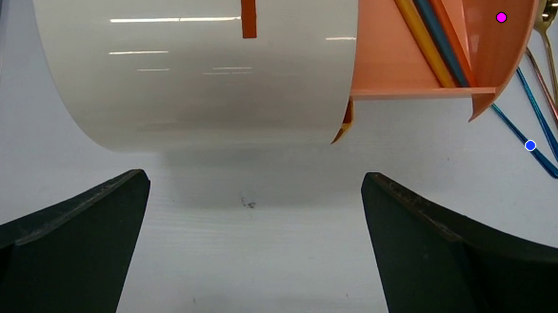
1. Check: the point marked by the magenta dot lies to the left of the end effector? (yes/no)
no
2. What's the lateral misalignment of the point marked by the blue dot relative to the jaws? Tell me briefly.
Maybe 312 mm to the right.
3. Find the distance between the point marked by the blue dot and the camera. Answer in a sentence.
I'd estimate 433 mm.
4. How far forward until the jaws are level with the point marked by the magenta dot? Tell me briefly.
120 mm ahead.
